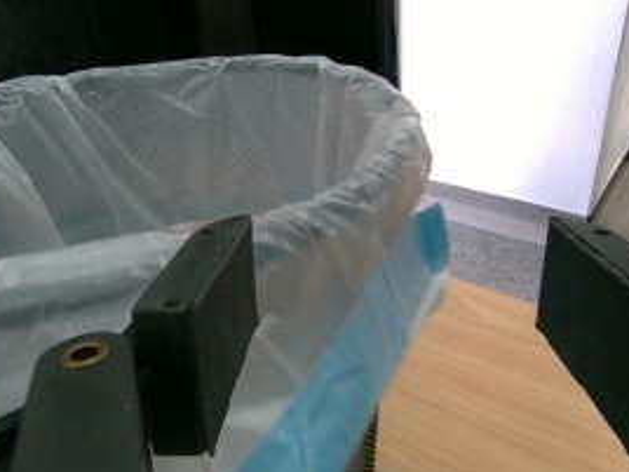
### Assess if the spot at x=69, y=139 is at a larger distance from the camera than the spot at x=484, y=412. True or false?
False.

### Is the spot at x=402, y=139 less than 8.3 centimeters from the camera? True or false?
False.

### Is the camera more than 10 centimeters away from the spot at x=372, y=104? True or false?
True.

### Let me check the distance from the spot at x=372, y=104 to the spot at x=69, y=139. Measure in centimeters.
17.9 centimeters.

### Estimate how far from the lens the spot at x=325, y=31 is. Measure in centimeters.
146.0 centimeters.

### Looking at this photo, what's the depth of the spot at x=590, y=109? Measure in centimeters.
149.4 centimeters.

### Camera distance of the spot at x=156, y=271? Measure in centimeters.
11.7 centimeters.

